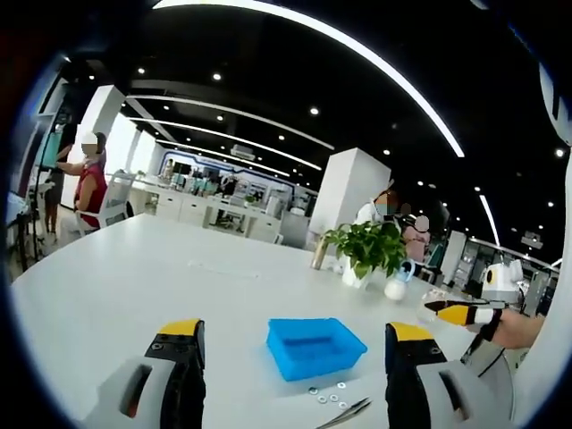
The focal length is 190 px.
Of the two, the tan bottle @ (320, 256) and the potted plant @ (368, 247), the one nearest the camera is the potted plant.
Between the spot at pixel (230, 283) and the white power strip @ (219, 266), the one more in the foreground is the spot at pixel (230, 283).
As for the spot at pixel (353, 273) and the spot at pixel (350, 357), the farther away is the spot at pixel (353, 273).
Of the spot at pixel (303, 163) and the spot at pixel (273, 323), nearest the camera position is the spot at pixel (273, 323).
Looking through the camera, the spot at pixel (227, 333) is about 31 centimetres away.
